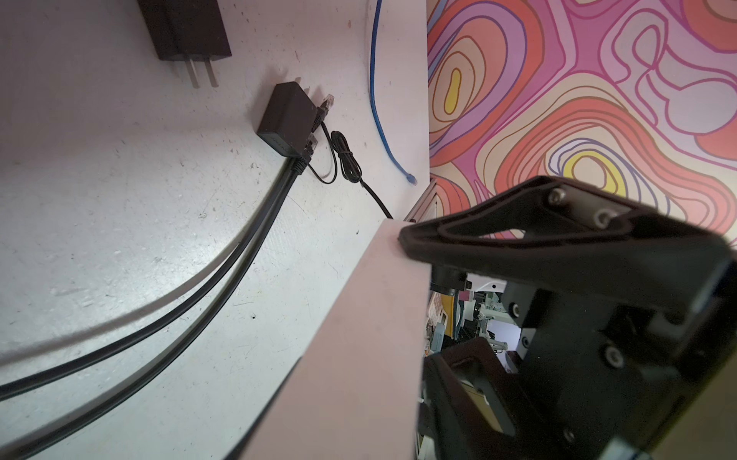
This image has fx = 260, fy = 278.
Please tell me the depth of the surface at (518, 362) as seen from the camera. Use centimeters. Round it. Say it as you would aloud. fifteen centimetres
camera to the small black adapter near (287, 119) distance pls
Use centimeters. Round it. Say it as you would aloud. twenty-two centimetres
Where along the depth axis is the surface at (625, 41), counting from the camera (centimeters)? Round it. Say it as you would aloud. forty-seven centimetres
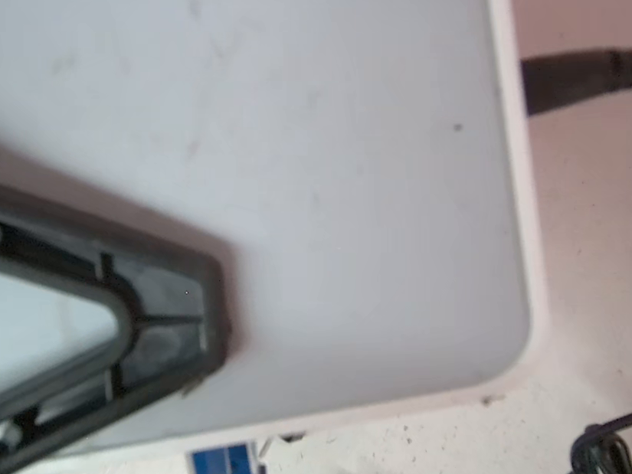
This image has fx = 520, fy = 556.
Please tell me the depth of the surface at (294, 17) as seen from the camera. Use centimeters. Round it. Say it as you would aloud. seven centimetres
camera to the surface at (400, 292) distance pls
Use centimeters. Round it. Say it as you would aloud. eight centimetres
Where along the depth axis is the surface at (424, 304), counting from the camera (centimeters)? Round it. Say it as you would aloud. eight centimetres
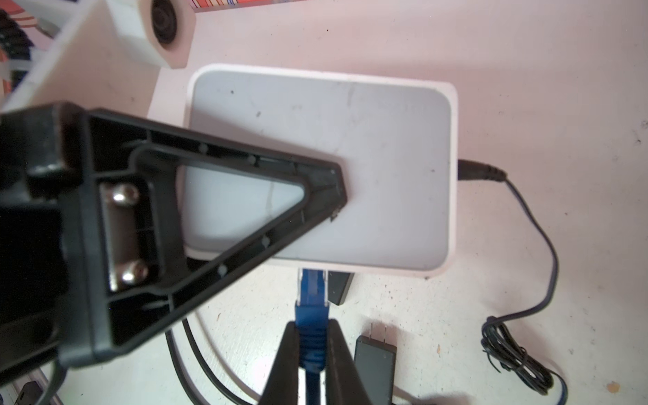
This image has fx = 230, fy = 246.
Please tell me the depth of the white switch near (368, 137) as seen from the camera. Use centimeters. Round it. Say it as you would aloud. nine centimetres
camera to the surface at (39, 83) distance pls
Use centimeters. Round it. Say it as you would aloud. seven centimetres
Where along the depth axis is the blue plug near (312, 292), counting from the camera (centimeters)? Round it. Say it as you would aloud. nine centimetres
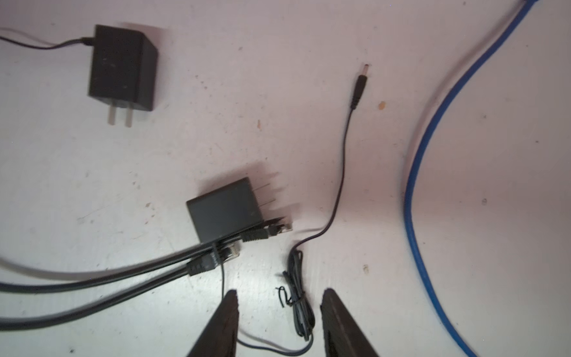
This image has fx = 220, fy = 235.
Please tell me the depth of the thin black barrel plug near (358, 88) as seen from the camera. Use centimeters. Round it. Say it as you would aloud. nineteen centimetres
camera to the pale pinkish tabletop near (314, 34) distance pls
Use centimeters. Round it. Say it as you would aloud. nineteen centimetres
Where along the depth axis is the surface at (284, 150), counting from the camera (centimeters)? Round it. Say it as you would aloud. nineteen centimetres
